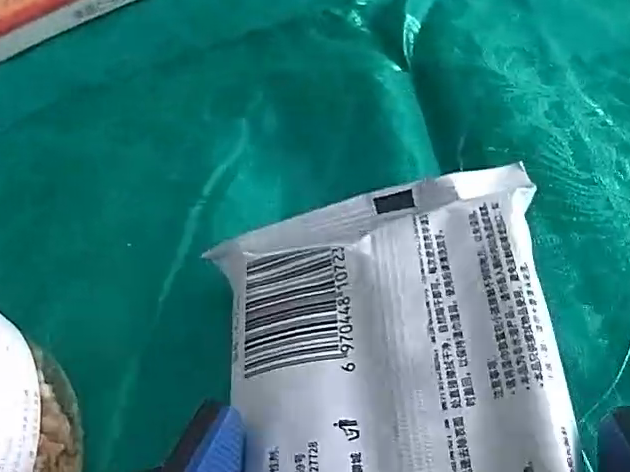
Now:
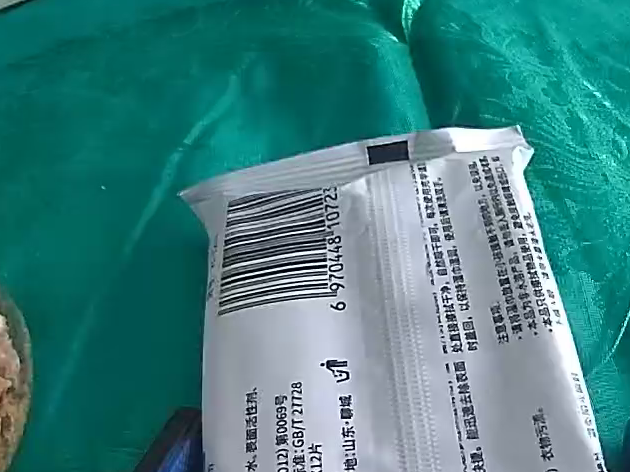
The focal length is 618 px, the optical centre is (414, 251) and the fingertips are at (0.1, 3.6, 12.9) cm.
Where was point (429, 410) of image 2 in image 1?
[430, 465]
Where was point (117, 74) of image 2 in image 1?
[132, 123]
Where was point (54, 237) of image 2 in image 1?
[90, 296]
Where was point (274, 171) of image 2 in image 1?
[288, 229]
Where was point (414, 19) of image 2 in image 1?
[416, 44]
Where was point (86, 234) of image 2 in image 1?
[119, 293]
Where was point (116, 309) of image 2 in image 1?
[155, 366]
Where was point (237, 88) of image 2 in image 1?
[248, 132]
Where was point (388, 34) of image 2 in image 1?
[391, 64]
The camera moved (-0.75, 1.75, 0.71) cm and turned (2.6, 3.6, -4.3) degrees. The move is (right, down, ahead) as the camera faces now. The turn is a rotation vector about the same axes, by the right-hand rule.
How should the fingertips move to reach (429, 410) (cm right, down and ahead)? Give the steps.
In image 1: (430, 465)
Lens distortion: small
Corrected for the turn = (430, 465) rotated by (-2.6, -3.6, 4.3) degrees = (374, 496)
Disparity in y = 496 − 410 = 86 px
Pixels from centre = 496 − 251 = 245 px
Depth = (focal length × move down − pixels from centre × move ahead) ÷ disparity = (618 × 1.75 − 245 × 0.71) ÷ 86 = (1081.5 − 173.95) ÷ 86 = 907.55 ÷ 86 = 10.6 cm
Right of the camera = (x − centre x) × depth ÷ focal length = (429 − 414) × 10.6 ÷ 618 = 0.3 cm
Down from the camera = (y − centre y) × depth ÷ focal length = (410 − 251) × 10.6 ÷ 618 = 2.7 cm
From the fingertips = (right, down, depth) − fingertips = (0.3, 2.7, 10.6) − (0.1, 3.6, 12.9) = (0.2, -0.9, -2.3) cm
Is that point where the fingertips would close? maybe
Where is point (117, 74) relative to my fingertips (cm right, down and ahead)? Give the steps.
In image 1: (132, 123)
Lens distortion: too large to triangulate
Depth ≈ 19.9 cm
Right of the camera ≈ -10.8 cm
Down from the camera ≈ -6.4 cm
From the fingertips = (right, down, depth) − fingertips = (-10.8, -6.4, 19.9) − (0.1, 3.6, 12.9) = (-10.9, -10.0, 7.0) cm
Is that point where the fingertips would close? no
